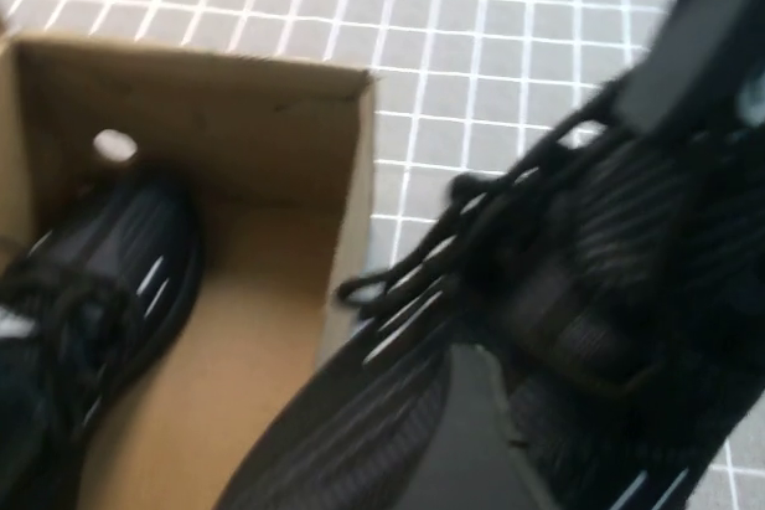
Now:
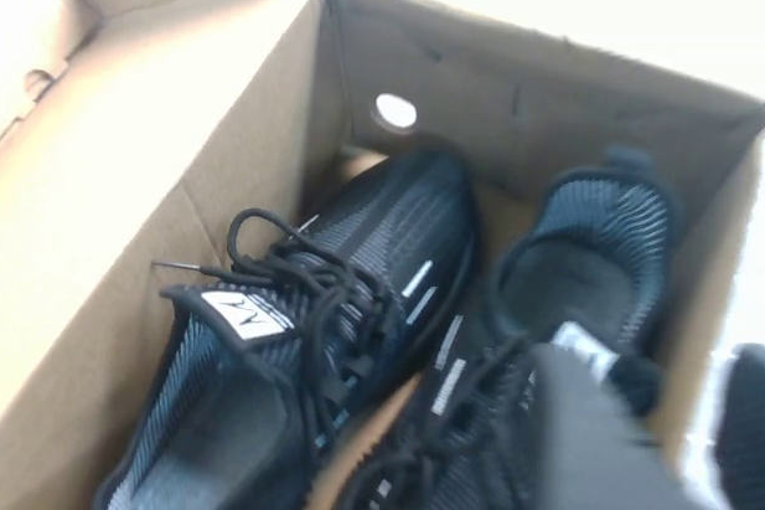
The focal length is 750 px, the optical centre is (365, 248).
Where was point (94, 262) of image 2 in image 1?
out of view
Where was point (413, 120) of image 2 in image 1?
[136, 149]
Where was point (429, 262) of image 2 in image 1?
[160, 258]
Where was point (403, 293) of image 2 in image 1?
[138, 289]
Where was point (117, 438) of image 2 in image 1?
out of view
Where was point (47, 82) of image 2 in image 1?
out of view
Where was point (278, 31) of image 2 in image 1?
out of view
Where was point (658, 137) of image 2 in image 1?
[311, 118]
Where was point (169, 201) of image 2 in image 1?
out of view
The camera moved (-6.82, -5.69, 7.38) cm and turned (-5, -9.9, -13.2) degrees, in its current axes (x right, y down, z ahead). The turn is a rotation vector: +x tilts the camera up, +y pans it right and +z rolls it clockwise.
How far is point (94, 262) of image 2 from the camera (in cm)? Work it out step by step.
Match in image 1: out of view, so can't triangulate
Depth ~ 29.4 cm
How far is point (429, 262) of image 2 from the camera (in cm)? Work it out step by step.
Match in image 1: (160, 258)
Lens distortion: small
Without the rotation = (160, 258) rotated by (5, 9.9, 13.2) degrees = (303, 162)
Parallax in x = 303 - 429 = -126 px
Pixels from centre = 303 - 365 = -62 px
Depth = (focal length * move right - pixels from centre * move ahead) / parallax = (750 * (-6.82) - (-62) * 7.38) / (-126) = (-5115 - (-457.56)) / (-126) = -4657.44 / (-126) = 37.0 cm
